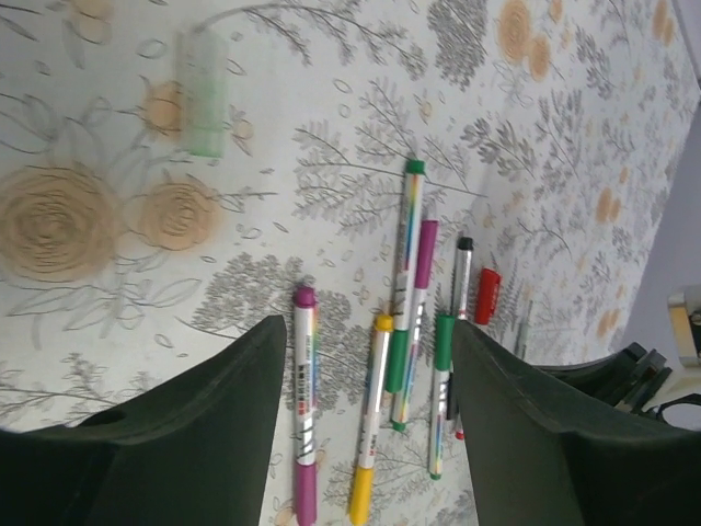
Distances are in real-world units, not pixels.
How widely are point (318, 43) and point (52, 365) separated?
0.539 feet

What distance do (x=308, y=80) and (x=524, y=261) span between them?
0.26 m

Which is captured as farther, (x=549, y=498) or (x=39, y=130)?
(x=39, y=130)

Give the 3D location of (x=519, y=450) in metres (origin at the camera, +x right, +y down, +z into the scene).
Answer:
(0.029, 0.032, 0.078)

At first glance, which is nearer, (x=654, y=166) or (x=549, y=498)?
(x=549, y=498)

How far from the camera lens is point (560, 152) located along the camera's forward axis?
0.39m

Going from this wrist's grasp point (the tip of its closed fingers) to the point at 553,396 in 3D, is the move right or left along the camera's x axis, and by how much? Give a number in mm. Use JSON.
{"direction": "right", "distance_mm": 30}

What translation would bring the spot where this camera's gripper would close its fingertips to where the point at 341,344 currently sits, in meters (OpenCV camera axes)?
(-0.012, 0.025, 0.115)

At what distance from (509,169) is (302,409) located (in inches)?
8.86

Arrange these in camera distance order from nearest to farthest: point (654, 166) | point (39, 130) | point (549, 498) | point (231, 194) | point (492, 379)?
point (549, 498), point (492, 379), point (39, 130), point (231, 194), point (654, 166)

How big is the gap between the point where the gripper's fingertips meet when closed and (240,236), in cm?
8.4

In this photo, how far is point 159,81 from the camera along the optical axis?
16.9cm

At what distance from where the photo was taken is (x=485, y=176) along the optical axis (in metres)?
0.32

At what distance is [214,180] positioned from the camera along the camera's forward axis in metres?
0.19

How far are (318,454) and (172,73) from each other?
0.21m

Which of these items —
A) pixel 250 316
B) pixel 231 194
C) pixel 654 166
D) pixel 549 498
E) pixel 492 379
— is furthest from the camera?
pixel 654 166

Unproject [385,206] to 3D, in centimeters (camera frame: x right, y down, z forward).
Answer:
(2.0, -3.1, 26.1)

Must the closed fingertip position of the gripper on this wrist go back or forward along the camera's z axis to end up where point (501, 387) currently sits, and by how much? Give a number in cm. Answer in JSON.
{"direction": "back", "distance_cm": 5.9}

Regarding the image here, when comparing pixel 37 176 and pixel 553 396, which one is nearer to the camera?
pixel 553 396

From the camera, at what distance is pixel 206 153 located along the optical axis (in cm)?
18.6

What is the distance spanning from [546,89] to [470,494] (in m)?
0.36

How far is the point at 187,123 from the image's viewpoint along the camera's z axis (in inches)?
7.05

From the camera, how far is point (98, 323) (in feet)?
0.57

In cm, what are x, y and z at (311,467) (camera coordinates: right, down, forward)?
(-2.1, 11.2, 25.8)

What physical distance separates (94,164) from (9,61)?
0.04 meters

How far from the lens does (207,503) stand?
8.0cm

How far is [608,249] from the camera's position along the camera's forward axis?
0.53 m
